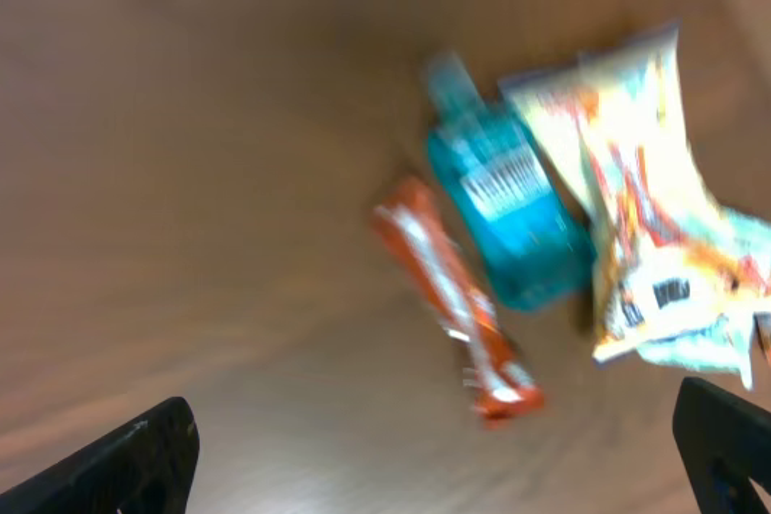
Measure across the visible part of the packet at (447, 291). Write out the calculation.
Real size: about 19.3 cm
Opposite edges: (393, 192), (515, 414)
Size in the image = sqrt((515 - 393)^2 + (414 - 192)^2) = 253 px
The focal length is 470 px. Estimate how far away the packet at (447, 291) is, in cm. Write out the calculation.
Depth = focal length * real size / size in the image = 470 * 19.3 / 253 = 35.9 cm
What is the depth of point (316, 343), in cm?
34.5
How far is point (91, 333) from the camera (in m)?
0.324
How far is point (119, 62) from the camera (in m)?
0.350
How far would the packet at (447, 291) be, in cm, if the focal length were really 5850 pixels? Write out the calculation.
Depth = focal length * real size / size in the image = 5850 * 19.3 / 253 = 446.3 cm
